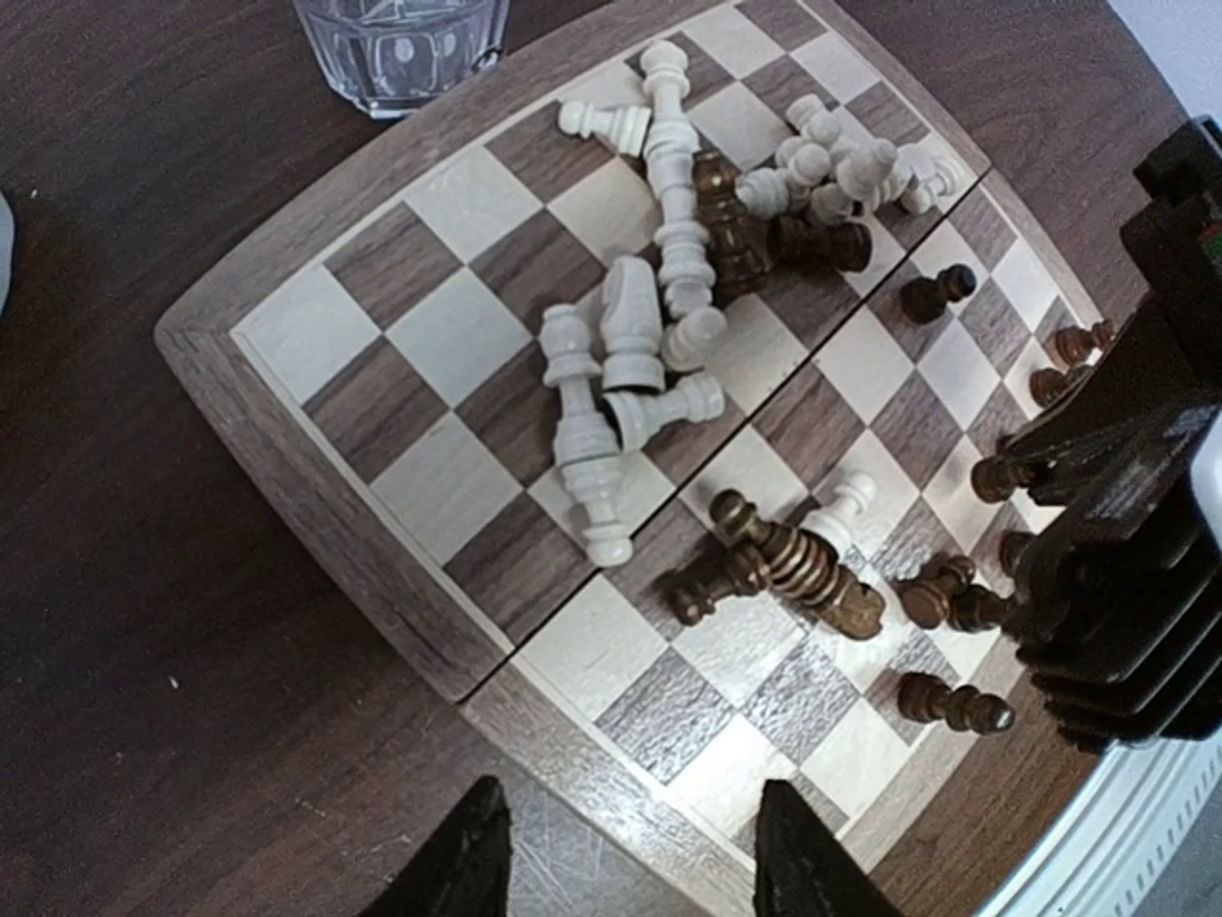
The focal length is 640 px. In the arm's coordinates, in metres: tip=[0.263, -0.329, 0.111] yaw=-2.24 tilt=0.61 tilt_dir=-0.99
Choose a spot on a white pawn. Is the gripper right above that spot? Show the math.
White pawn: pixel (697, 400)
Where the gripper would land: (574, 711)
Error right in the picture ≈ 0.030 m
Error up in the picture ≈ 0.085 m
Picture right, in the arm's axes = (cos(yaw), sin(yaw)) = (cos(-2.24), sin(-2.24)) = (-0.620, -0.784)
Picture up, in the arm's axes = (-sin(yaw), cos(yaw)) = (0.784, -0.620)
Move = error right × picture right + error up × picture up = 0.030 × (-0.620, -0.784) + 0.085 × (0.784, -0.620) = (0.048, -0.076) m
Target = tip + move = (0.263, -0.329) + (0.048, -0.076) = (0.311, -0.405) m
Distance to move = √(0.048² + (-0.076)²) = 0.090 m
Lined up (within 0.02 m)? 0.090 ≥ 0.02, so no
